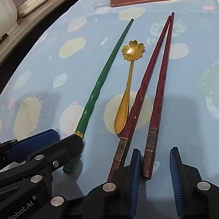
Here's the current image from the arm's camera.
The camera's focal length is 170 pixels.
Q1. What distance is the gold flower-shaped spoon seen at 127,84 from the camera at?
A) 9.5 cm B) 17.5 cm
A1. B)

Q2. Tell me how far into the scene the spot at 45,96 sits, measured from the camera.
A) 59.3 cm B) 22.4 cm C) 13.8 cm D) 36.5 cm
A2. B)

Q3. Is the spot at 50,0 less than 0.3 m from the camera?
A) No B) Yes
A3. A)

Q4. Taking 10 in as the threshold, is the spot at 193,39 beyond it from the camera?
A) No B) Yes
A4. A)

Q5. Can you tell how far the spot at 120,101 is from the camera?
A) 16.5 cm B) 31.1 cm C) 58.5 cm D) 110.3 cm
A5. A)

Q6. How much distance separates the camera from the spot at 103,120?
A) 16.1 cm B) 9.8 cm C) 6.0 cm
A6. A)

